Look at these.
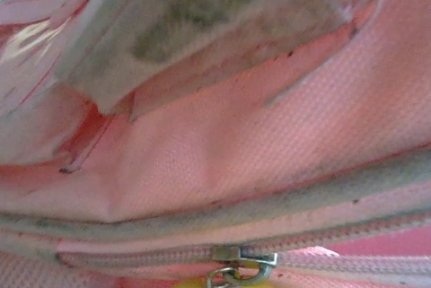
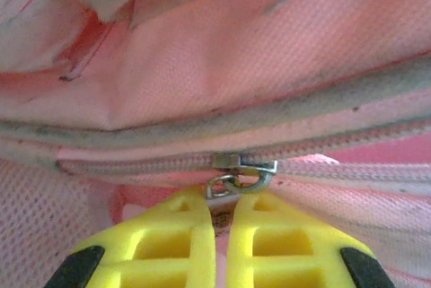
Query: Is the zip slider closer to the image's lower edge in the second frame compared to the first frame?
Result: No.
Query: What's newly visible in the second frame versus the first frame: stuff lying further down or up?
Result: Down.
